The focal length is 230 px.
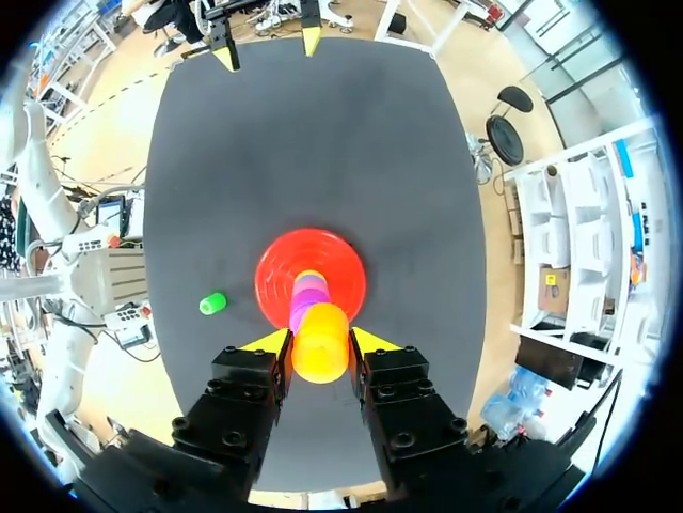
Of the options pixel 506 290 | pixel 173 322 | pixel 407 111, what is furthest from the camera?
pixel 506 290

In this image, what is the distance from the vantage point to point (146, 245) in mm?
327

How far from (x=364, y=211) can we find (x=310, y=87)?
0.883ft

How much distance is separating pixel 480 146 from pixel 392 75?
1132 mm

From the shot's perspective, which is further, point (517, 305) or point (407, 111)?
point (517, 305)

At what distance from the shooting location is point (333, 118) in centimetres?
35.7

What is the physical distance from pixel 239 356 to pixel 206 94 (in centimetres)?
49.8

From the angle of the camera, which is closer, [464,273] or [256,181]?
[256,181]

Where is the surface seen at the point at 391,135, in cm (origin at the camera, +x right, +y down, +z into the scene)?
(11.4, -21.0, 36.5)

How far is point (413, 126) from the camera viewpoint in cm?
36.9

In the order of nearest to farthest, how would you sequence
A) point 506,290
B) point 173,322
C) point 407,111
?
point 173,322 → point 407,111 → point 506,290

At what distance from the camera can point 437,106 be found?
37.4 centimetres

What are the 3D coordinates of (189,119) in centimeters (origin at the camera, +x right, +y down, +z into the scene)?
(-28.0, -26.3, 33.4)

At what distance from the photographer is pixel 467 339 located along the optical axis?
1.226 feet

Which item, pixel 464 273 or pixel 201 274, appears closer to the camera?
pixel 201 274

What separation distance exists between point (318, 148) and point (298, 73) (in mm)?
191

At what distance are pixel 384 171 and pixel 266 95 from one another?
0.27 metres

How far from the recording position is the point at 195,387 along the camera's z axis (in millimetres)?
330

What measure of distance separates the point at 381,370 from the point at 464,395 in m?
0.52

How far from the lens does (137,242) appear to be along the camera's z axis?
72.3 cm

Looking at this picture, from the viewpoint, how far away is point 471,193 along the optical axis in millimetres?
376

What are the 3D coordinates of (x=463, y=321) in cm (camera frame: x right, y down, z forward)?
(26.6, 14.1, 37.3)

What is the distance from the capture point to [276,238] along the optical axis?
0.35 m
